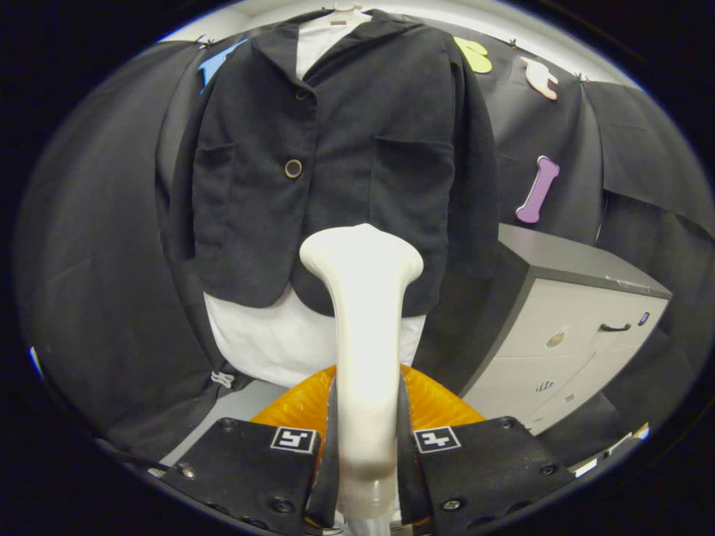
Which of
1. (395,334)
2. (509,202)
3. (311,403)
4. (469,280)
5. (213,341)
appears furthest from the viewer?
(213,341)

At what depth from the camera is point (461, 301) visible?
385 mm

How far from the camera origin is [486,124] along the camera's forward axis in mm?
246

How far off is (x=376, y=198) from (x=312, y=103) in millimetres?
166

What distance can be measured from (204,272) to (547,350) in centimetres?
53.9

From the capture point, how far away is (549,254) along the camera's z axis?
272 millimetres

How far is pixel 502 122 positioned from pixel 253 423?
36.74 inches

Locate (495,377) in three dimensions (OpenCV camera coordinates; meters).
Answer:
(0.225, 0.209, 0.307)

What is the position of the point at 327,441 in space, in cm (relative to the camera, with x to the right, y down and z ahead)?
(-1.2, 7.2, 6.4)

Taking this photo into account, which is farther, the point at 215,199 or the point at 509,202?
the point at 509,202

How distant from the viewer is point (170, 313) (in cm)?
76.3

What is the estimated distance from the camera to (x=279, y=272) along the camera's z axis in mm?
280

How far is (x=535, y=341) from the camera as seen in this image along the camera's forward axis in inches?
10.49

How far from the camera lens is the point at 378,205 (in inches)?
10.32

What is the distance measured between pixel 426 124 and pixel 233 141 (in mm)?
245

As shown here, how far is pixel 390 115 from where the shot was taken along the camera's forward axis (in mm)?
226

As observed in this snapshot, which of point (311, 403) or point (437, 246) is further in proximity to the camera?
point (437, 246)

